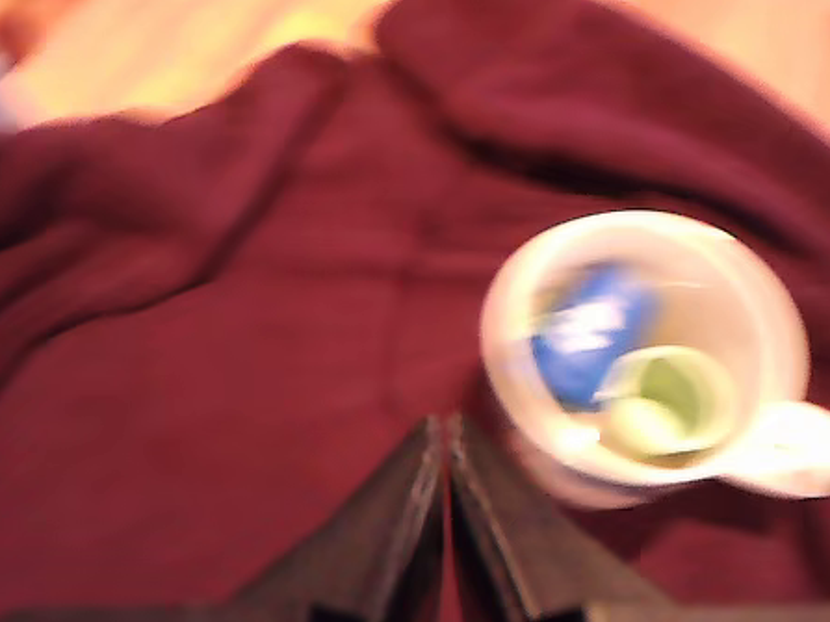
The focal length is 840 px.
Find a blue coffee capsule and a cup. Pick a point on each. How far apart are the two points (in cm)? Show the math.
Blue coffee capsule: at (598, 320), depth: about 26.1 cm
Cup: at (726, 307), depth: about 25.4 cm
Difference across the image: about 3.7 cm
Depth difference = 26.1 - 25.4 = 0.7 cm
Distance = sqrt(difference across the image^2 + depth difference^2) = sqrt(3.7^2 + 0.7^2) = 3.8 cm
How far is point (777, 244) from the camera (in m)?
0.323
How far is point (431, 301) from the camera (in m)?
0.331
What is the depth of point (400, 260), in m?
0.334
